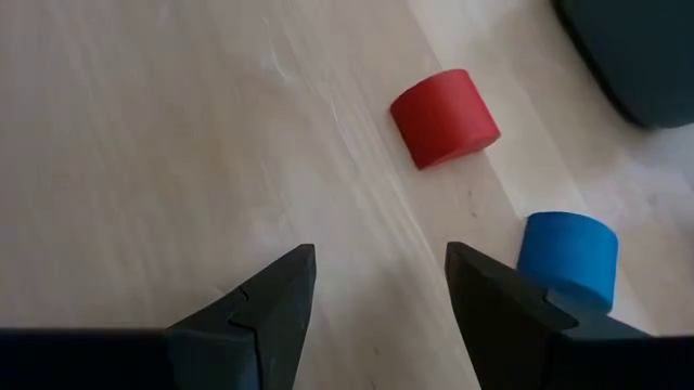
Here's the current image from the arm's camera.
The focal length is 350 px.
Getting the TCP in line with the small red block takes 2.3 cm right and 3.8 cm up.
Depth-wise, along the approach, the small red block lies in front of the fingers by 3.4 cm.
